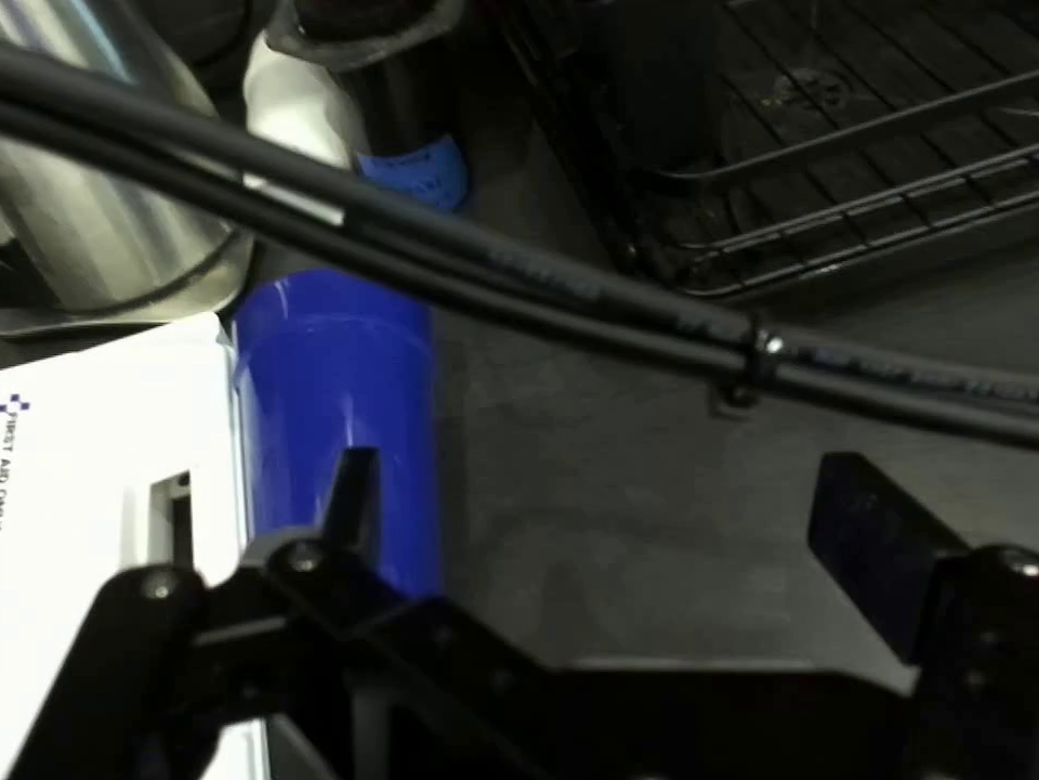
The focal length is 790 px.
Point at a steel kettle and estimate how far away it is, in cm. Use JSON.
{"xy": [93, 250], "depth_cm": 40.5}
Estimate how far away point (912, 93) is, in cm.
41.1
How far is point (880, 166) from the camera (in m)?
0.376
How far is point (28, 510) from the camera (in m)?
0.299
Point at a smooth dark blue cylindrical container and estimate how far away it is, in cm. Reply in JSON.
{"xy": [334, 342], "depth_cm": 30.7}
